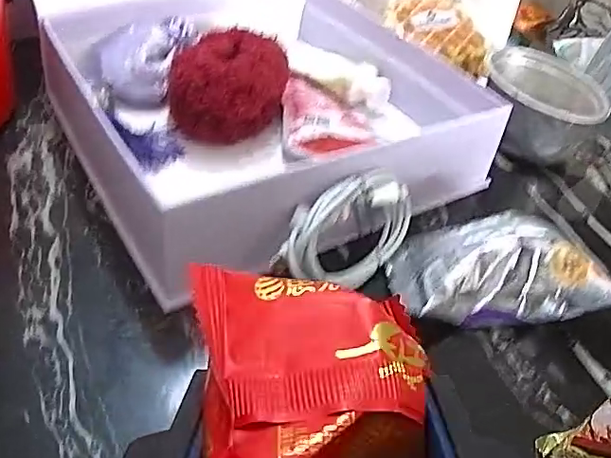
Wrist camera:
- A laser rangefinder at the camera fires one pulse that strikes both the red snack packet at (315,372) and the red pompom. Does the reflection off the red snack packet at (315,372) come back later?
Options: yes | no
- no
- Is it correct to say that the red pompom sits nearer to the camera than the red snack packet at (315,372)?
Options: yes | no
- no
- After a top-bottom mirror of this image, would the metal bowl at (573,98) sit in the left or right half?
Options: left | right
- right
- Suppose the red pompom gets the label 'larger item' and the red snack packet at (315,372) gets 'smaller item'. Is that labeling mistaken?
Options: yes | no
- no
